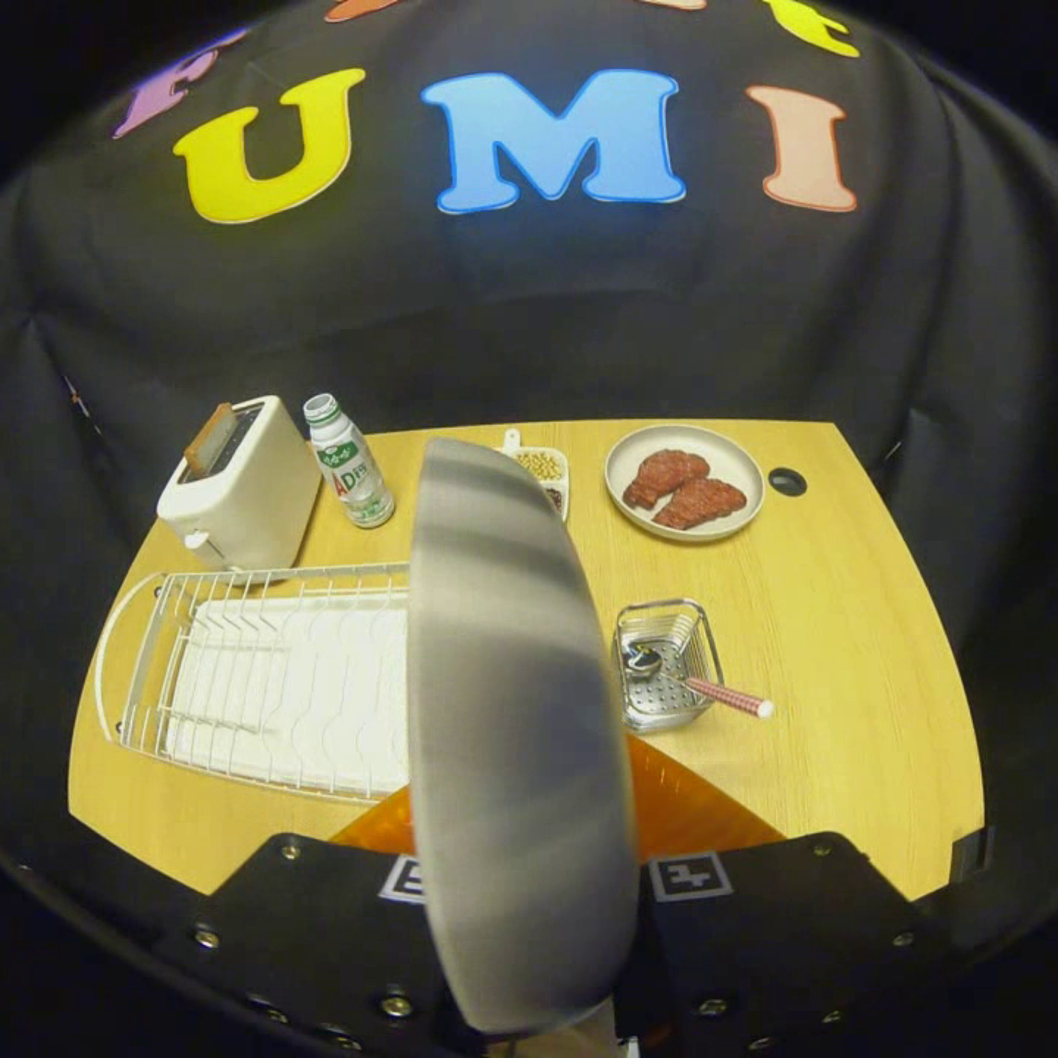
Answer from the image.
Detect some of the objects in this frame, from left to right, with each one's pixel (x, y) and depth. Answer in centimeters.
1. white toaster: [243, 497], 40.6 cm
2. white dish rack: [294, 679], 41.1 cm
3. white green bottle: [348, 468], 46.5 cm
4. fried chicken piece: [663, 472], 55.8 cm
5. metal wire basket: [679, 631], 40.1 cm
6. fried chicken piece: [698, 501], 52.9 cm
7. white round plate: [729, 462], 58.1 cm

